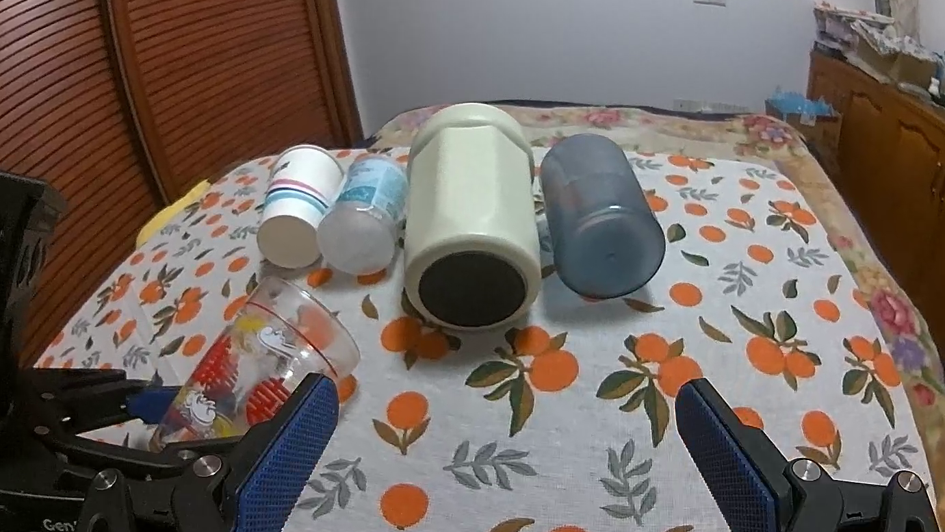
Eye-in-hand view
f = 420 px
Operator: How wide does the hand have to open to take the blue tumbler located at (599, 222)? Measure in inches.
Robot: 2.2
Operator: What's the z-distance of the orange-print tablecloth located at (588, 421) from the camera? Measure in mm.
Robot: 181
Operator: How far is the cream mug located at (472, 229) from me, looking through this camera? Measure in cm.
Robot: 19.2
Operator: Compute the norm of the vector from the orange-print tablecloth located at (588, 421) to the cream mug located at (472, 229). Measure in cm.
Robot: 10.3
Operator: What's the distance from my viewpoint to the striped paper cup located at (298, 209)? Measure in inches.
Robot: 10.6
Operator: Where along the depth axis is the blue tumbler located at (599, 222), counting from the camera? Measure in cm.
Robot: 21.3
